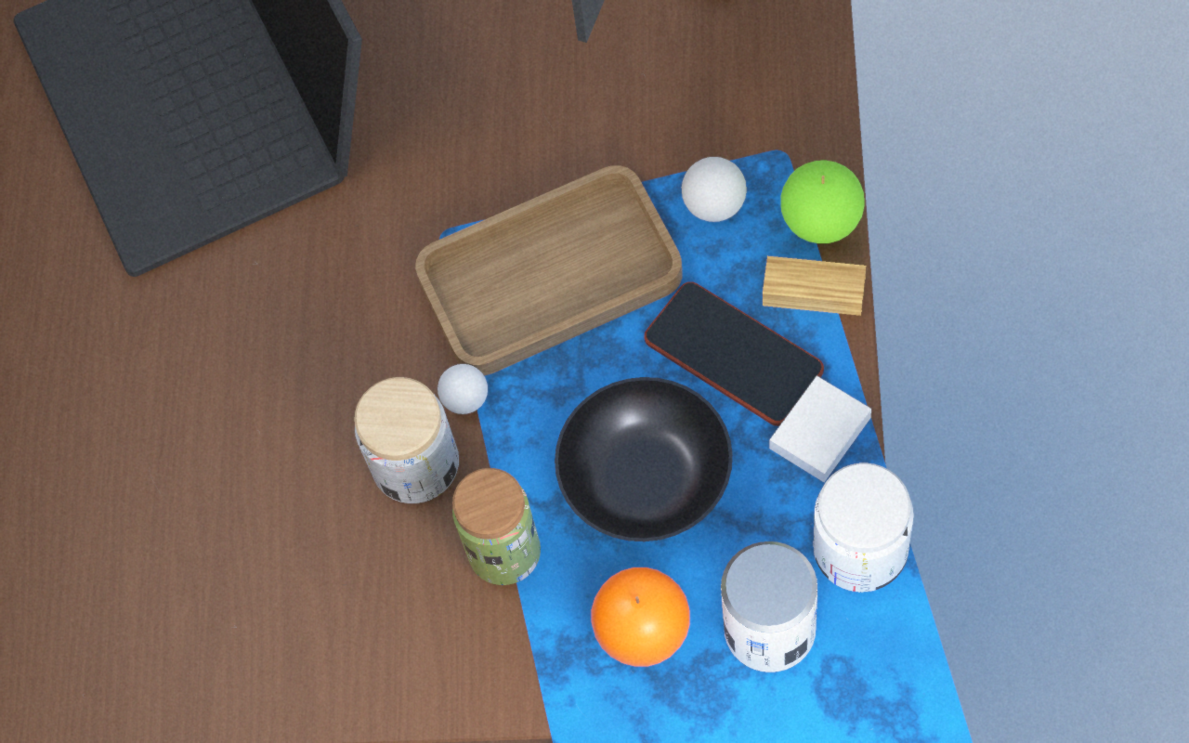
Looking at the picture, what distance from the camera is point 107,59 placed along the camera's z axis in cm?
207.3

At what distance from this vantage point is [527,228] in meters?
1.972

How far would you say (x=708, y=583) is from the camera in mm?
1823

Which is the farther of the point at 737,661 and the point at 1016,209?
the point at 1016,209

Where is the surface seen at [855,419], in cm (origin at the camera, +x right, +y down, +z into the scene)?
(21.7, 4.0, 185.1)

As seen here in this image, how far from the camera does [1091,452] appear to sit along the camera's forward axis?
263.3 cm

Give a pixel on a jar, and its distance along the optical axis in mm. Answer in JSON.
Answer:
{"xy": [496, 526], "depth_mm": 1729}

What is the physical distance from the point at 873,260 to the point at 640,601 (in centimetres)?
111.1

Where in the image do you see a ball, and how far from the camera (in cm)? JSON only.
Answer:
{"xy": [463, 388], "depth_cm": 186.9}

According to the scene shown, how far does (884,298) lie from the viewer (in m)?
2.739

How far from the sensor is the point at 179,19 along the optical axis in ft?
6.844

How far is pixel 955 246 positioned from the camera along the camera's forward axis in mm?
2761

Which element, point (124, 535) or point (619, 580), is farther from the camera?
point (124, 535)

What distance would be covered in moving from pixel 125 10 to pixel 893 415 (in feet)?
3.490

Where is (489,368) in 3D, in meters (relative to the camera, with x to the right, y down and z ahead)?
(-0.090, -0.003, 1.908)

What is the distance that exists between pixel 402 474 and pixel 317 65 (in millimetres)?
391

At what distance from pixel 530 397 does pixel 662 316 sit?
134 mm

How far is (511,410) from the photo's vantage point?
1902 mm

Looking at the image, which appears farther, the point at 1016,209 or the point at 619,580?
the point at 1016,209
